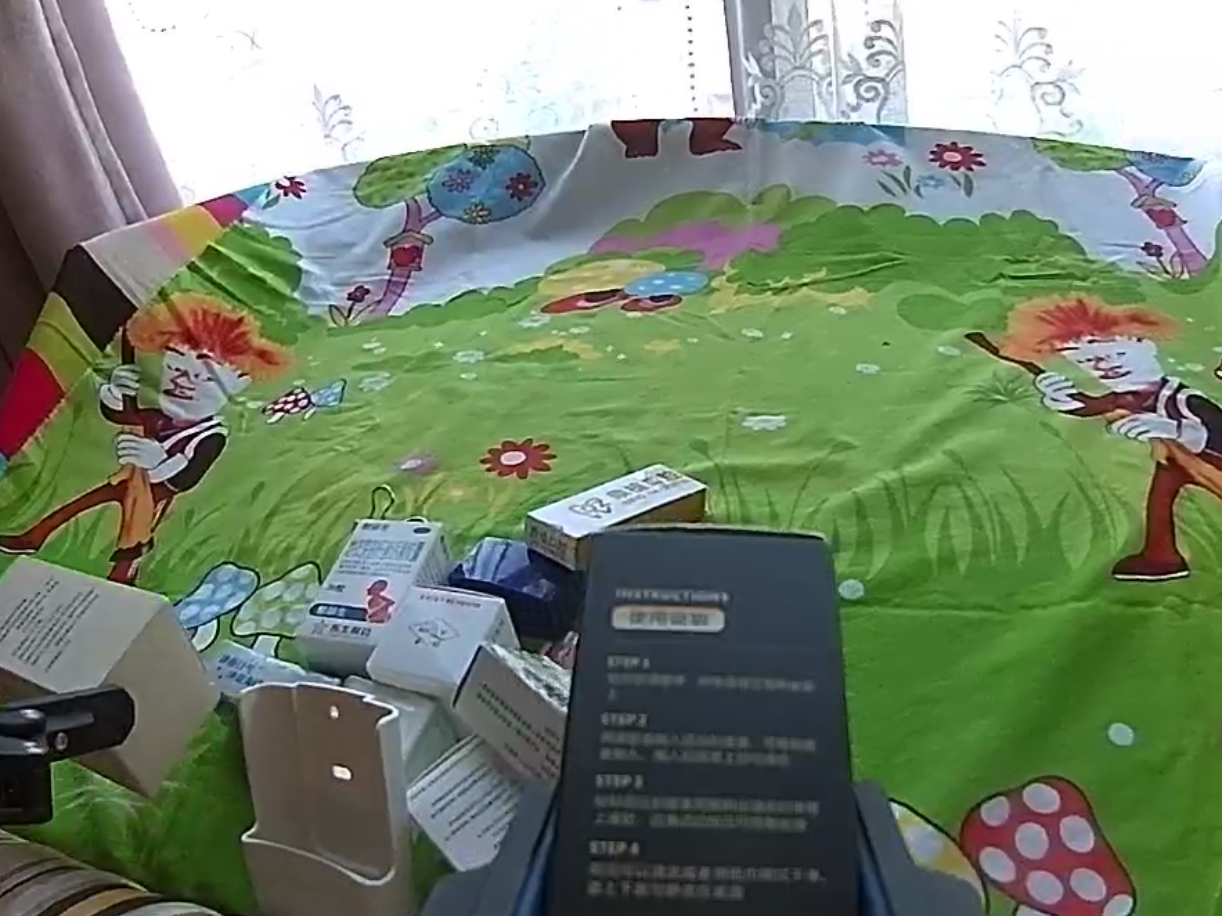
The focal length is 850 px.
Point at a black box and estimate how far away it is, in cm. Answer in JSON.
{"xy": [705, 913], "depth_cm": 9.3}
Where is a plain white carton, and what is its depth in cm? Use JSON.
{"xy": [443, 626], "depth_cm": 29.5}
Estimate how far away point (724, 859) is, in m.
0.10
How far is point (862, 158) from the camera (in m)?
0.61
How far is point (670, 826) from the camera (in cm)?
10.0
